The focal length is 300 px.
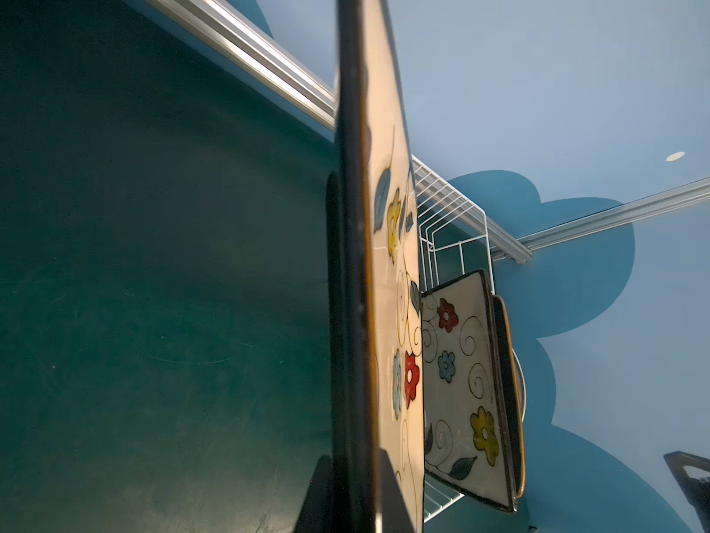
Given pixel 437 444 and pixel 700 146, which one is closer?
pixel 437 444

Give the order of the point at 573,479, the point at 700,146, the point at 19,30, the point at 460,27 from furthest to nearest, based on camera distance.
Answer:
the point at 573,479
the point at 700,146
the point at 460,27
the point at 19,30

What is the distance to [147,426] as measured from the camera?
246 mm

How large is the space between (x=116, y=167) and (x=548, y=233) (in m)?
0.96

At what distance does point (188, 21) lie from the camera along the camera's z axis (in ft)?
1.01

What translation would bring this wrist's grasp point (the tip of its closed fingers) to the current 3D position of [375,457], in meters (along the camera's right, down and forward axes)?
(0.007, -0.020, -0.026)

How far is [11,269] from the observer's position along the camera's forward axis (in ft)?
0.71

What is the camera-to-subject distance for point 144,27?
33.4 centimetres

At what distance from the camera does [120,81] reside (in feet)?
1.00

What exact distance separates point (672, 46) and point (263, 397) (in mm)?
642

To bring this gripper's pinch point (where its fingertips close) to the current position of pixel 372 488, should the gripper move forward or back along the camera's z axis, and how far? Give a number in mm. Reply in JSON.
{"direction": "back", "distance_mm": 28}

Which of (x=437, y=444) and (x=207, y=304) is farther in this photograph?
(x=437, y=444)

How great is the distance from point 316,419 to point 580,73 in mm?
557

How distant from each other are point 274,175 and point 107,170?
17.8 cm

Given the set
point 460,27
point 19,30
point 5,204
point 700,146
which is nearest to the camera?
point 5,204

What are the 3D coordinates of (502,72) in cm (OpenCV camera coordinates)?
(19.9, -24.1, 43.0)

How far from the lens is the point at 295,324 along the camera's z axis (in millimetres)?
375

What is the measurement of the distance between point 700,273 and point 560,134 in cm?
47.7

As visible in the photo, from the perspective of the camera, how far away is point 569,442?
2.413 feet

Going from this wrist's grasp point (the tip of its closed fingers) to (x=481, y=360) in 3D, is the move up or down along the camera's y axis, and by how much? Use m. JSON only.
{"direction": "down", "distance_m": 0.031}

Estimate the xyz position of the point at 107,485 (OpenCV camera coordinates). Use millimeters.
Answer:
(-199, 163, 219)

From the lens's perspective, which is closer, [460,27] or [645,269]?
[460,27]

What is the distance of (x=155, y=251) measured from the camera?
28.3cm

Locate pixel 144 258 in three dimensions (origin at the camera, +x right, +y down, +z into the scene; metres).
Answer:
(-0.196, -0.006, 0.275)

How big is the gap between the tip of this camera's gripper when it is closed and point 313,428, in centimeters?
30.3

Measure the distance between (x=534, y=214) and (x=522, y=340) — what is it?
334 mm

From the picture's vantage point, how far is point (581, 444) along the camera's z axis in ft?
2.36
